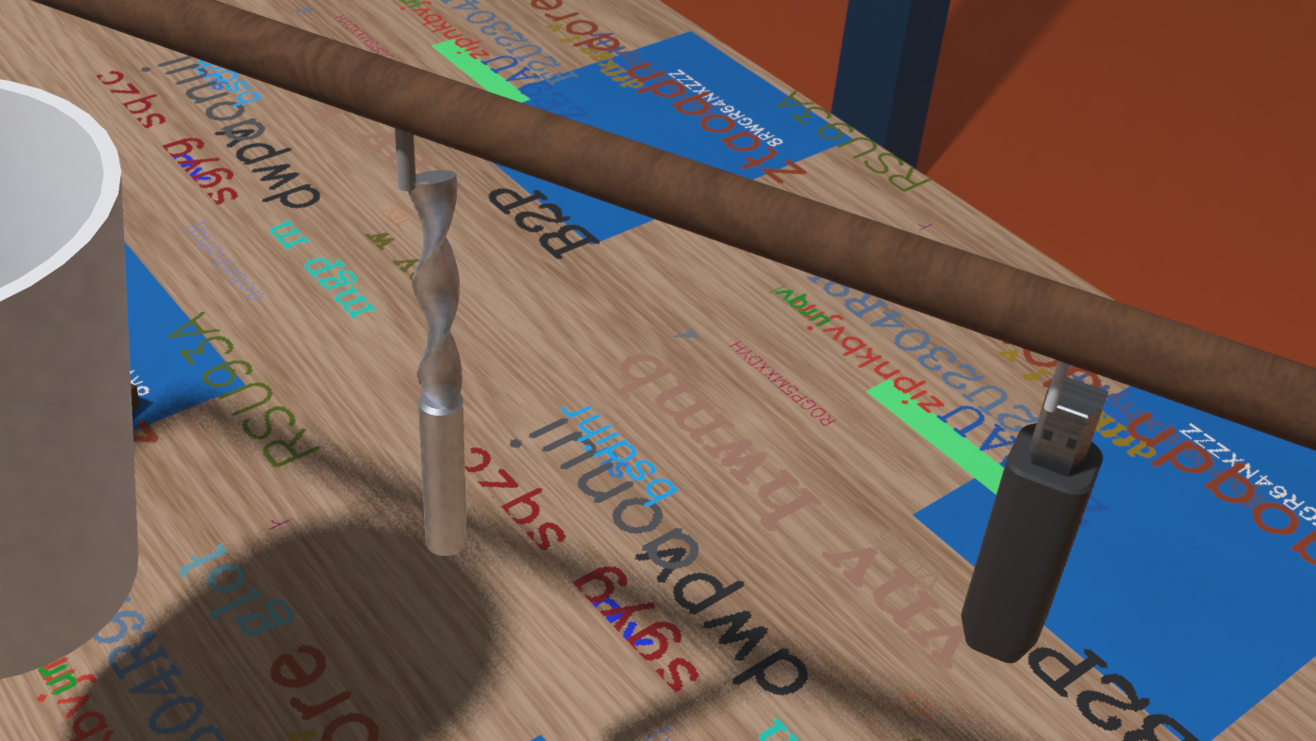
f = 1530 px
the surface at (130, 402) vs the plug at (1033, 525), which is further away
surface at (130, 402)
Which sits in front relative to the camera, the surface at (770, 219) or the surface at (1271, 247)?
surface at (770, 219)
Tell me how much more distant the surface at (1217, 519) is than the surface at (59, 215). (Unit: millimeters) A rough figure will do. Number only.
173
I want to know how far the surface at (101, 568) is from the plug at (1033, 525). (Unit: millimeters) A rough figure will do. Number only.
190
